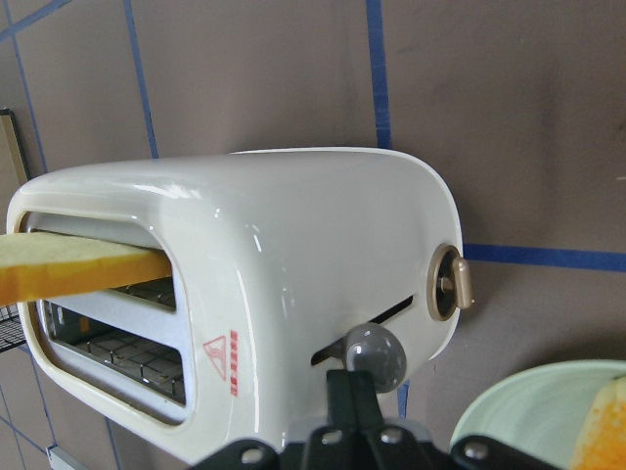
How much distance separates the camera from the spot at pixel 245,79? 34 cm
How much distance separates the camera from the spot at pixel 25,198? 24 cm
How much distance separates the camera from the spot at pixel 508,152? 24 cm
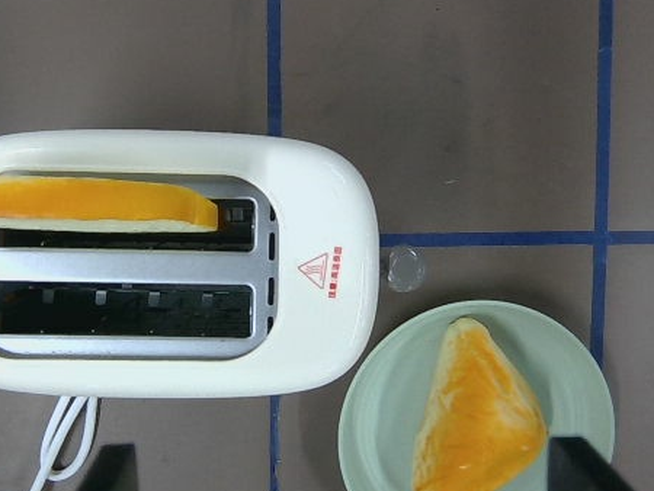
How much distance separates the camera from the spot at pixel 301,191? 32 cm
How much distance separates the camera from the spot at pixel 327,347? 33 cm
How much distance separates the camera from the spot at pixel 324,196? 32 cm
